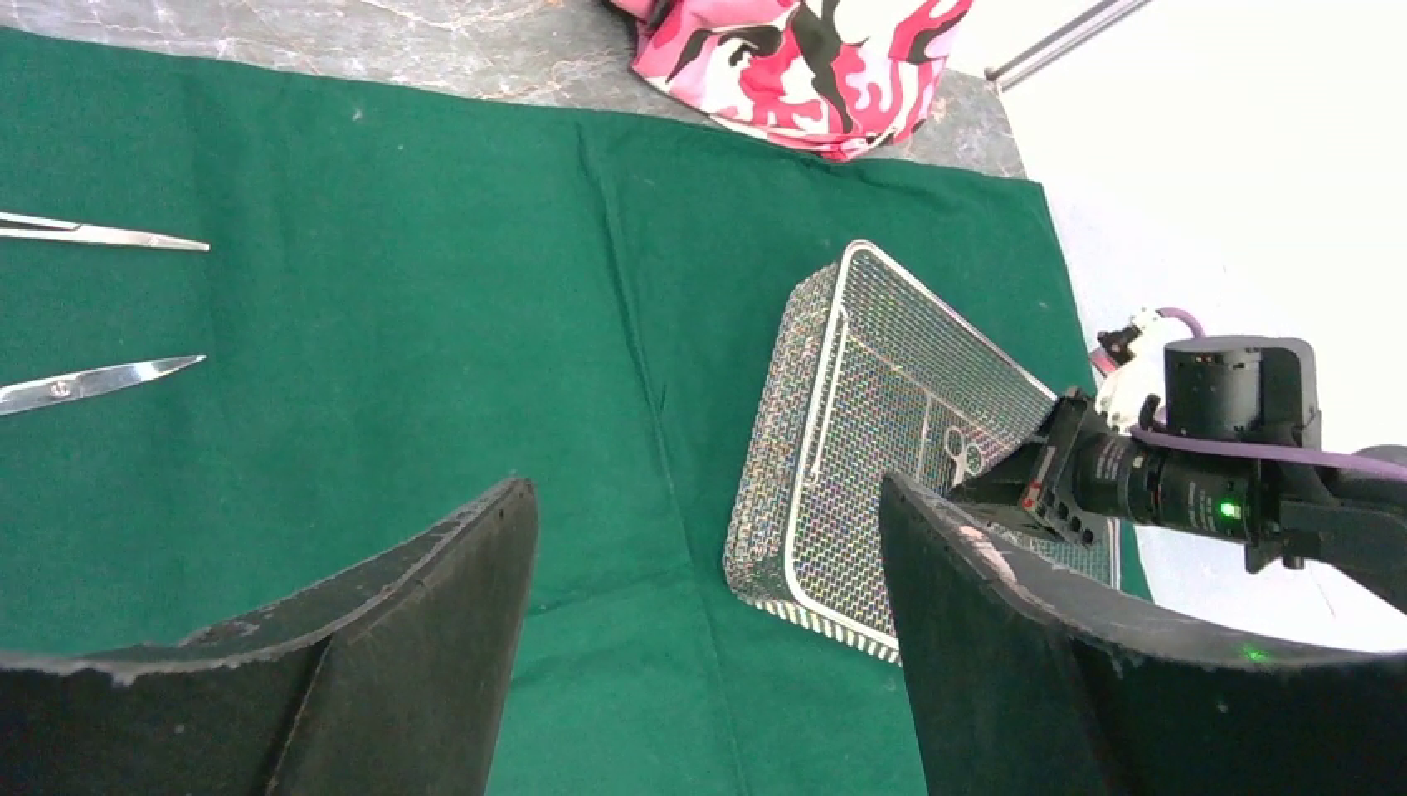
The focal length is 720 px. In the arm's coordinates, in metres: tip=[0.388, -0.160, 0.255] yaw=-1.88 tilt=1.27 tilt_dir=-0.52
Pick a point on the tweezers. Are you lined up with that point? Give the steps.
Tweezers: pixel (32, 228)
Where the gripper would land if lowered straight down: (421, 575)
Error right in the picture ≈ -0.164 m
Error up in the picture ≈ 0.125 m
Picture right, in the arm's axes = (cos(yaw), sin(yaw)) = (cos(-1.88), sin(-1.88)) = (-0.304, -0.953)
Picture up, in the arm's axes = (-sin(yaw), cos(yaw)) = (0.953, -0.304)
Move = error right × picture right + error up × picture up = -0.164 × (-0.304, -0.953) + 0.125 × (0.953, -0.304) = (0.169, 0.118) m
Goal = tip + move = (0.388, -0.160) + (0.169, 0.118) = (0.557, -0.042) m
Distance to move = √(0.169² + 0.118²) = 0.206 m
Lined up (within 0.02 m)? 0.206 ≥ 0.02, so no
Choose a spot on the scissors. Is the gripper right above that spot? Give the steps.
Scissors: pixel (65, 388)
Where the gripper would land if lowered straight down: (421, 575)
Error right in the picture ≈ -0.141 m
Error up in the picture ≈ 0.063 m
Picture right, in the arm's axes = (cos(yaw), sin(yaw)) = (cos(-1.88), sin(-1.88)) = (-0.304, -0.953)
Picture up, in the arm's axes = (-sin(yaw), cos(yaw)) = (0.953, -0.304)
Move = error right × picture right + error up × picture up = -0.141 × (-0.304, -0.953) + 0.063 × (0.953, -0.304) = (0.103, 0.115) m
Goal = tip + move = (0.388, -0.160) + (0.103, 0.115) = (0.491, -0.045) m
Distance to move = √(0.103² + 0.115²) = 0.154 m
Lined up (within 0.02 m)? 0.154 ≥ 0.02, so no
